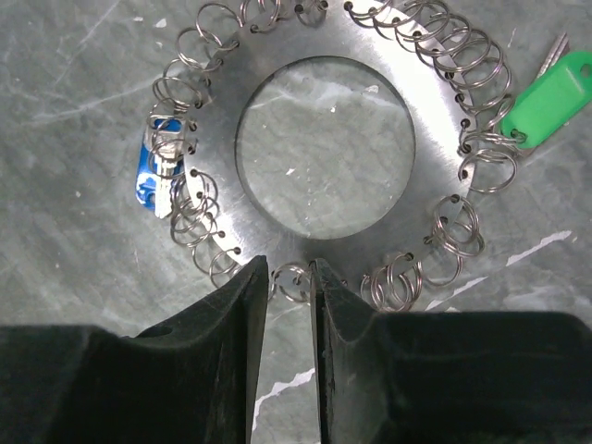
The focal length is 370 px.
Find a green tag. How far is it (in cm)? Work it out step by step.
Position in the image: (553, 99)
Opposite edges: (536, 80), (569, 118)
Span in the image = sqrt((569 - 536)**2 + (118 - 80)**2) = 50 px
Real span ~ 2.1 cm
Depth = focal length * real span / span in the image = 370 * 2.1 / 50 = 15.5 cm
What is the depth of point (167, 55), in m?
0.18
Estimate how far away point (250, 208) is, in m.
0.18
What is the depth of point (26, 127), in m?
0.20
